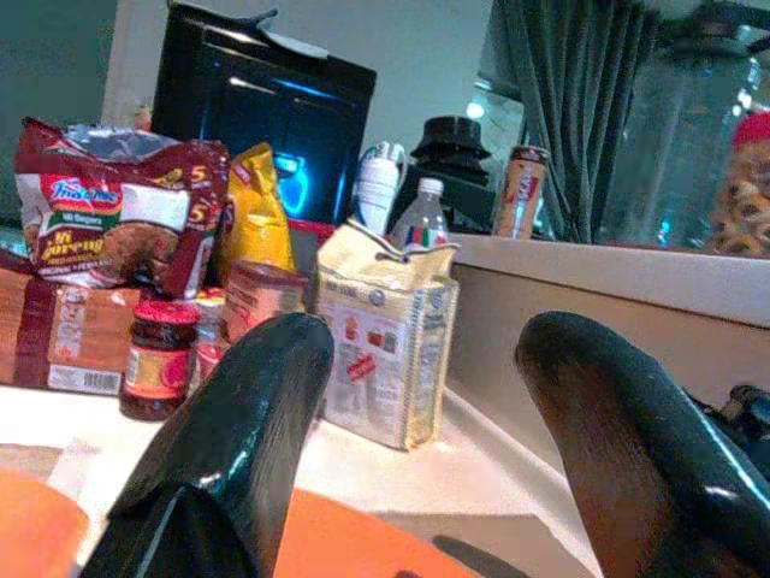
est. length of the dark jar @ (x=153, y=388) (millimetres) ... 110
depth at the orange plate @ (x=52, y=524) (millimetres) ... 212
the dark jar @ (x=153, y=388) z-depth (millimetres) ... 443
